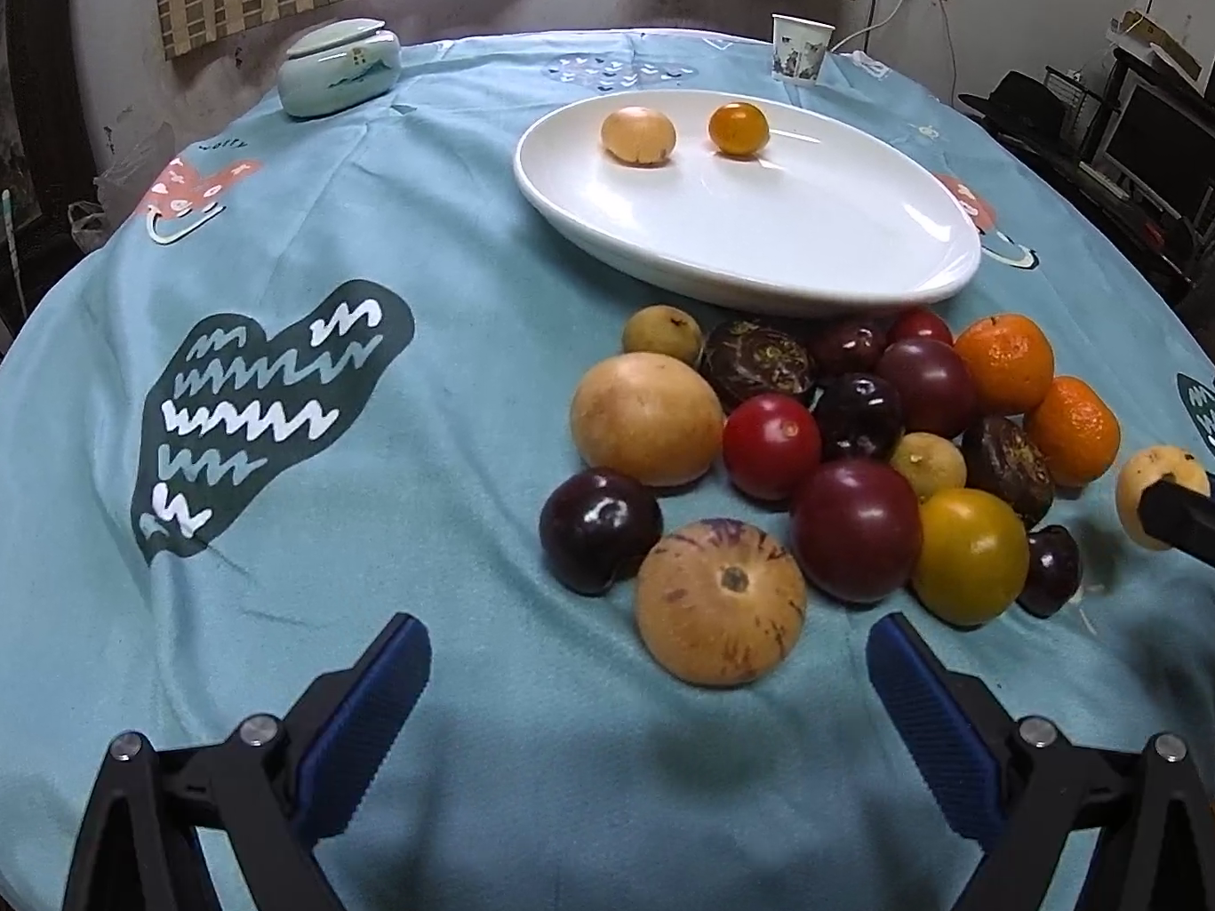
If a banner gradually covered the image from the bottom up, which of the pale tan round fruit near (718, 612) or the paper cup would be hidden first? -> the pale tan round fruit
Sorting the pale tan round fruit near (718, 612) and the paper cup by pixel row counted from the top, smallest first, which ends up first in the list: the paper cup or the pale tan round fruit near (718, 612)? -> the paper cup
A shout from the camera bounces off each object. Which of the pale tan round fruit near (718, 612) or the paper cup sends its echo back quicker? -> the pale tan round fruit
